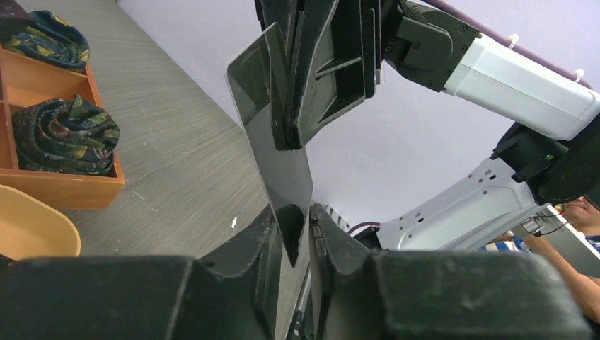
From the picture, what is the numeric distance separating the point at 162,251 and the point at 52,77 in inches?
9.63

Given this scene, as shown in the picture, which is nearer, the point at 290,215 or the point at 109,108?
the point at 290,215

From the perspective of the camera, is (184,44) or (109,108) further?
(184,44)

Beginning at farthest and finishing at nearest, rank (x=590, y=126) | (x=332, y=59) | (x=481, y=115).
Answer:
1. (x=481, y=115)
2. (x=590, y=126)
3. (x=332, y=59)

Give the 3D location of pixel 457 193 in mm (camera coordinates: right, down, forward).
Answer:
(212, 29, 409)

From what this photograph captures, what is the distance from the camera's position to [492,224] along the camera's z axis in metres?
0.392

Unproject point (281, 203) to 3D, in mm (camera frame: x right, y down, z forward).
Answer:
(-7, 12, 114)

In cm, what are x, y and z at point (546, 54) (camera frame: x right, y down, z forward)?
(45.4, -21.5, 55.6)

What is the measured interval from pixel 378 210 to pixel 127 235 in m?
0.581

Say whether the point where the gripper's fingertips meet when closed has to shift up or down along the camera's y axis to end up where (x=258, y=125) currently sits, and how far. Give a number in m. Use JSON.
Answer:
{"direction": "up", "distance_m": 0.032}

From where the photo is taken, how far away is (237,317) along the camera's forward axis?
0.056 m

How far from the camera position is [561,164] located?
13.13 inches

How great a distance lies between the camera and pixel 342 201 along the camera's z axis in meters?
0.774

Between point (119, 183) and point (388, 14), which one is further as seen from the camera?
point (119, 183)

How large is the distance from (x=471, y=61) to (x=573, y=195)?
228 millimetres

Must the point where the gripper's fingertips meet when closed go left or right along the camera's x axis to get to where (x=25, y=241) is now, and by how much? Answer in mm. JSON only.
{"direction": "left", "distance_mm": 231}

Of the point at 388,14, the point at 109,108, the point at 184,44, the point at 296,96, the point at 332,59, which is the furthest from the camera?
the point at 184,44

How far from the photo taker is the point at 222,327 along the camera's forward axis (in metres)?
0.048

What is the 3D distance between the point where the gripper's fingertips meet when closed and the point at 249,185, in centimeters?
44.9

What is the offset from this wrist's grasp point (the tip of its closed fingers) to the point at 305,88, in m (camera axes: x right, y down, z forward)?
(0.005, -0.052, -0.024)

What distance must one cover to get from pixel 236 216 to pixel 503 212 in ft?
1.243

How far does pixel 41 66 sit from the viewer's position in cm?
34.5

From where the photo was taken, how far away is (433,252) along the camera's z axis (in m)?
0.035

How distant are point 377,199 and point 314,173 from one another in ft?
0.552

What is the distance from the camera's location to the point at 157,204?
39.7 cm

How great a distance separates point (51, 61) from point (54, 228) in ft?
0.698

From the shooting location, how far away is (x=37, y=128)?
0.273 metres
